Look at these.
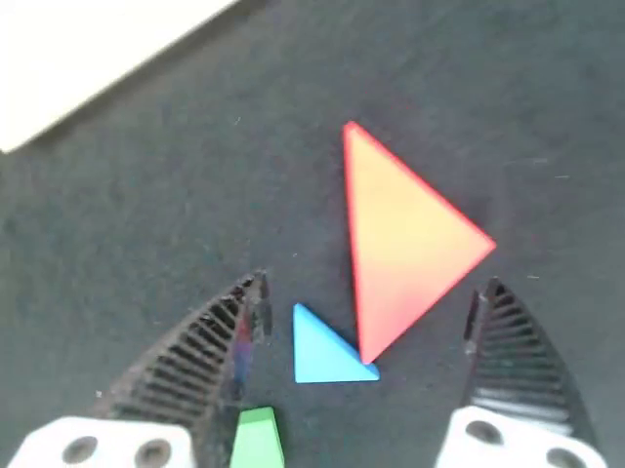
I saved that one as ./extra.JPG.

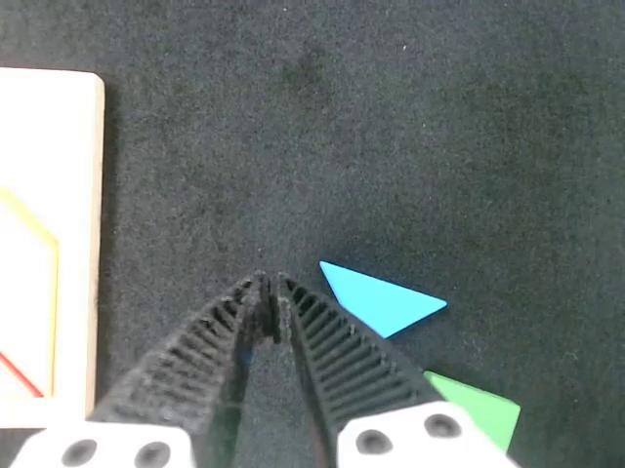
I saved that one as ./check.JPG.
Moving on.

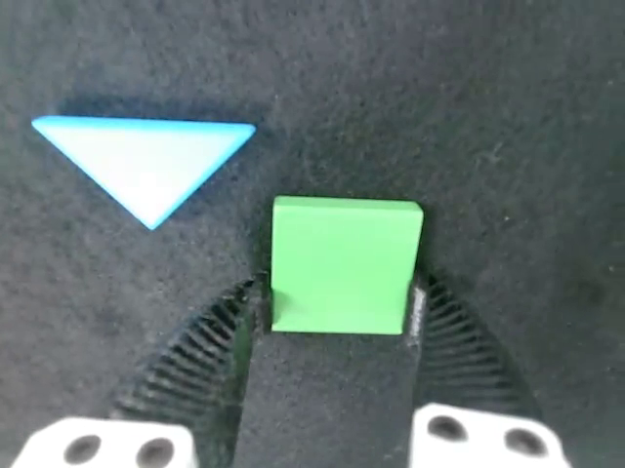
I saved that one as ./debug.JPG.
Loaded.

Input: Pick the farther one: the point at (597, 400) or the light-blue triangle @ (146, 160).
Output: the point at (597, 400)
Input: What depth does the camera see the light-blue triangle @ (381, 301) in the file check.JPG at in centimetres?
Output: 15.7 cm
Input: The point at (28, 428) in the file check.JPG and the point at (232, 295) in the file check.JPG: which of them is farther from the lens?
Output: the point at (28, 428) in the file check.JPG
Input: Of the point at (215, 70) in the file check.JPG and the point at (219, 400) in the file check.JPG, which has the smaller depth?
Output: the point at (219, 400) in the file check.JPG
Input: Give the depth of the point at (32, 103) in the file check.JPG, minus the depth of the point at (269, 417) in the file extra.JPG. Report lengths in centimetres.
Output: -3.9 cm
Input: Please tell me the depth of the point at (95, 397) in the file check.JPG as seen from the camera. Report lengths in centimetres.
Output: 15.7 cm
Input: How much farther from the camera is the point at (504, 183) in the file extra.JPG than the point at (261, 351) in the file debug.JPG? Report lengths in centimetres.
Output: 3.6 cm
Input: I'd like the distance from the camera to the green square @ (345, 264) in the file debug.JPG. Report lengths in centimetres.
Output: 10.6 cm
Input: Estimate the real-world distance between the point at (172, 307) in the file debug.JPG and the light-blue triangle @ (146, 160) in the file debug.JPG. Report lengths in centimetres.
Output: 4.4 cm
